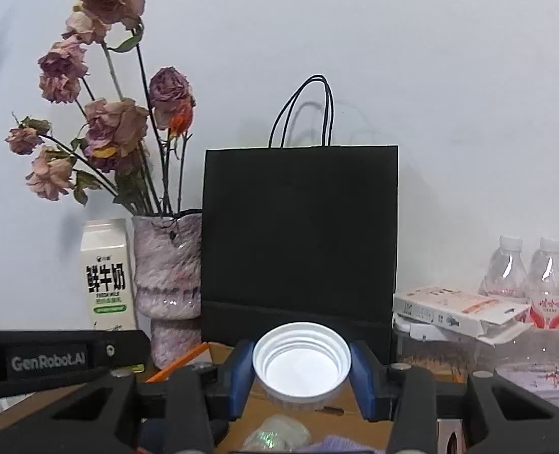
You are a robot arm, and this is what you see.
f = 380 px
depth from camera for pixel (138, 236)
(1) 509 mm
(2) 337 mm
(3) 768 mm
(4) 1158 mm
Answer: 1
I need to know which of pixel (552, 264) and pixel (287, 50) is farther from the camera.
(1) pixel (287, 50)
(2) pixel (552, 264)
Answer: 1
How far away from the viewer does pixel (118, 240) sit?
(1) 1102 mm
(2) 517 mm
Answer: 2
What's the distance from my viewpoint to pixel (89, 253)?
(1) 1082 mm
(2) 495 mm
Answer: 2
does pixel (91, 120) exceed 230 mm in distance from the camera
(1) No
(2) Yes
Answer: 2
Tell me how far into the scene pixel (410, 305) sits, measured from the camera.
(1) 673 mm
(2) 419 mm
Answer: 2
